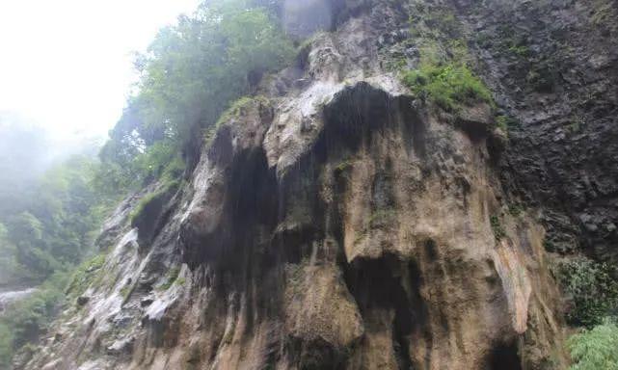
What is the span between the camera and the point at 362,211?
1169 cm

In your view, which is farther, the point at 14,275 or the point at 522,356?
the point at 14,275

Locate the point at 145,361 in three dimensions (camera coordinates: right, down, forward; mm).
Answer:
(-4820, 5203, 14852)

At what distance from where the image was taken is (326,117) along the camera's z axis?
1293 centimetres

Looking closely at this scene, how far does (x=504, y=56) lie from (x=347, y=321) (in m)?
10.7

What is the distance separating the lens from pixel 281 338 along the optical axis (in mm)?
11828

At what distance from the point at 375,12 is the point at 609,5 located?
26.0 feet

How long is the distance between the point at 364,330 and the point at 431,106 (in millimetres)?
5682

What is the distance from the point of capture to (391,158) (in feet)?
40.0

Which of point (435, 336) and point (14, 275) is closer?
point (435, 336)

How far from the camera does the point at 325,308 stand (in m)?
10.5

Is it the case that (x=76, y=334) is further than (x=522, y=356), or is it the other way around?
(x=76, y=334)

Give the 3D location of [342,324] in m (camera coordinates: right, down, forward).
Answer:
(0.69, 2.86, 10.38)

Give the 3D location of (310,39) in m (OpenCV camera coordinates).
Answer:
(0.07, -5.47, 19.03)

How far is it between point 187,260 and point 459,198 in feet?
25.7

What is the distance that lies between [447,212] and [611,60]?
7.13 metres

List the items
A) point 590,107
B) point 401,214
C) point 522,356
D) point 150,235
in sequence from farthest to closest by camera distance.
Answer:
point 150,235
point 590,107
point 401,214
point 522,356

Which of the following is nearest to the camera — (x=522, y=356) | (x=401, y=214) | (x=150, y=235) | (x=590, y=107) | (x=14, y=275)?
(x=522, y=356)

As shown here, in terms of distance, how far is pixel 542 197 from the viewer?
1319 centimetres

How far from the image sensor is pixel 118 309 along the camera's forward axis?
18422 mm

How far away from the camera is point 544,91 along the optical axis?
14.8 m

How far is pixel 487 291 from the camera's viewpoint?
32.7ft

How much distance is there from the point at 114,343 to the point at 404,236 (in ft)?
37.2
